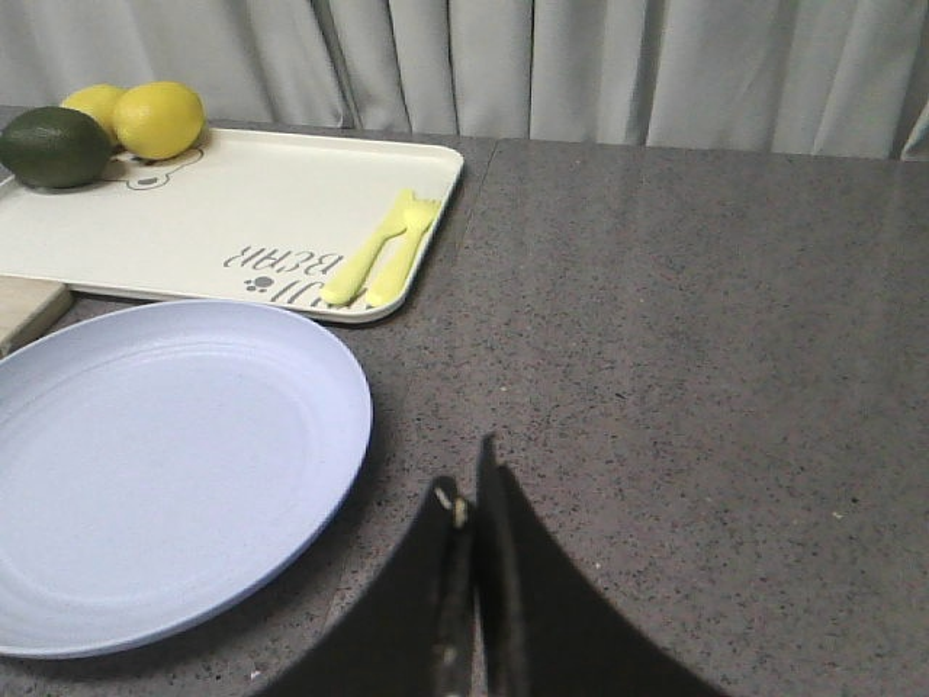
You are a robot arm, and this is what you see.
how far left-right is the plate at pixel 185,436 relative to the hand Left 15.5 cm
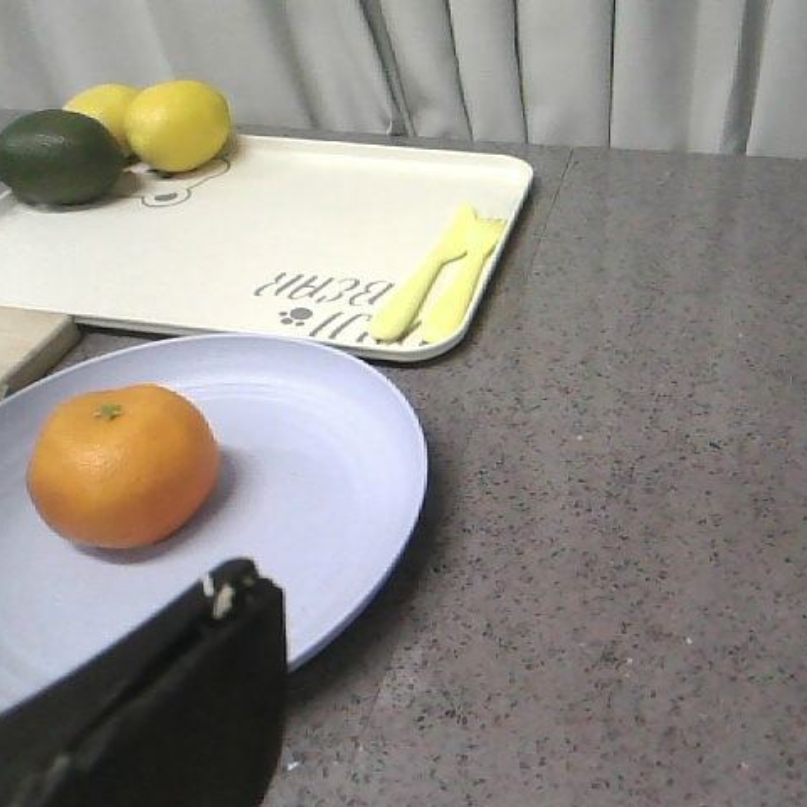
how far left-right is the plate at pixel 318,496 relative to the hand Left 10.2 cm
